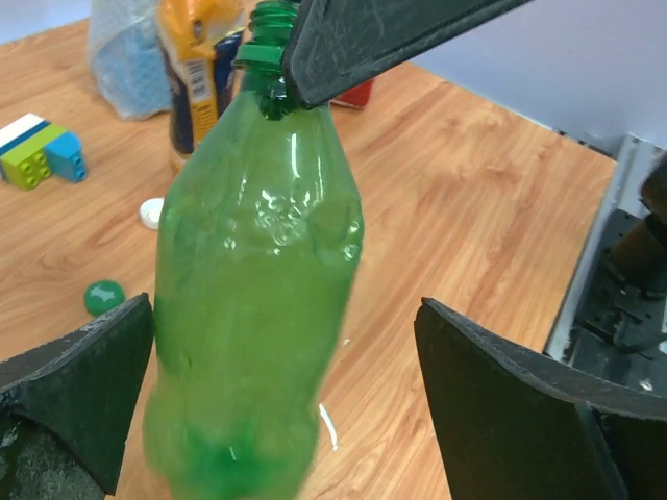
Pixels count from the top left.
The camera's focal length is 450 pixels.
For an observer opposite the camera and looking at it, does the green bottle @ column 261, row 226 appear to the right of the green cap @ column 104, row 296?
no
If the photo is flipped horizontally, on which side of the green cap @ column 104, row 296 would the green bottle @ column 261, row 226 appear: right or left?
left
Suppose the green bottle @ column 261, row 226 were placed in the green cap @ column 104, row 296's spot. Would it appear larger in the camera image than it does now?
no
